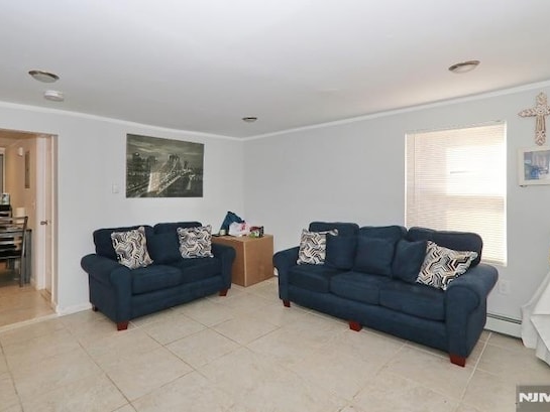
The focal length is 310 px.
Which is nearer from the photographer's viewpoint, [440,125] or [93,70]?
[93,70]

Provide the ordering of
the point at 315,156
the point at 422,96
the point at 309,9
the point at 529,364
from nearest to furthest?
the point at 309,9
the point at 529,364
the point at 422,96
the point at 315,156

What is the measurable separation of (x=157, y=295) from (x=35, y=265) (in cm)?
236

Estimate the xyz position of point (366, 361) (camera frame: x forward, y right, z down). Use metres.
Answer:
(2.51, 0.72, 1.23)

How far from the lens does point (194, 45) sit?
1.90m

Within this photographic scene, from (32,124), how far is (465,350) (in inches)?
175

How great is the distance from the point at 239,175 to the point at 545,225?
13.0ft

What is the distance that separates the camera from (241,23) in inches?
65.8

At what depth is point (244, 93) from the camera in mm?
2871

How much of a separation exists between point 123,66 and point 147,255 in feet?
7.01

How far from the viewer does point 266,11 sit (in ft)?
5.16

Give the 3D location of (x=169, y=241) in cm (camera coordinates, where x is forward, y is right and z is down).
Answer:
(381, -133, 44)

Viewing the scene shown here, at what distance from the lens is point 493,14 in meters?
1.69

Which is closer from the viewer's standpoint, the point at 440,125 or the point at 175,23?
the point at 175,23

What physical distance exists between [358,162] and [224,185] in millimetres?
2250

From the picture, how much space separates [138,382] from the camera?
215 centimetres

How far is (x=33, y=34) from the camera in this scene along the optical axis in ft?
5.55

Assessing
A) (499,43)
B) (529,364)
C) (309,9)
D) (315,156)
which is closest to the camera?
(309,9)

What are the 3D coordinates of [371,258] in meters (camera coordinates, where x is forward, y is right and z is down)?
(3.29, 1.00, 0.54)

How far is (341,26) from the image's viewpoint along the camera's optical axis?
1.75 metres

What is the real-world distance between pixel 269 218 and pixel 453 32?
3.57m

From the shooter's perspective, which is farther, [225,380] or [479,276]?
[479,276]

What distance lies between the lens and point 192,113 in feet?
11.6
